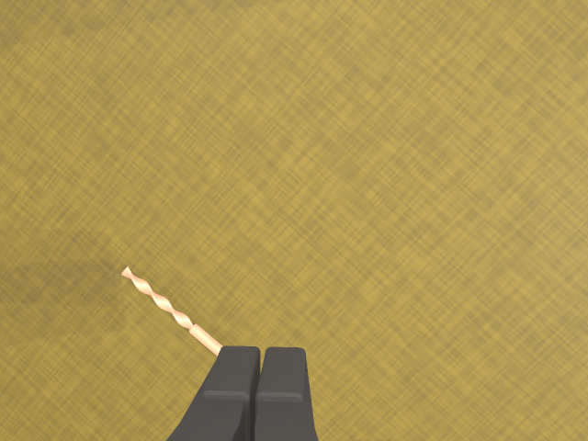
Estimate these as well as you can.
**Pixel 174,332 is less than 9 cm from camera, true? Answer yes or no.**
no

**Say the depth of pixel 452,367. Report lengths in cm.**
Roughly 17.6 cm.

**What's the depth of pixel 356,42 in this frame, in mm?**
I'd say 172 mm.

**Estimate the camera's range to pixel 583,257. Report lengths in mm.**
I'd say 166 mm.

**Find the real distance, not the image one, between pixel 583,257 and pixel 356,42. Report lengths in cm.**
About 11.0 cm.

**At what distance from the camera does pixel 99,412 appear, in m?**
Around 0.200 m.

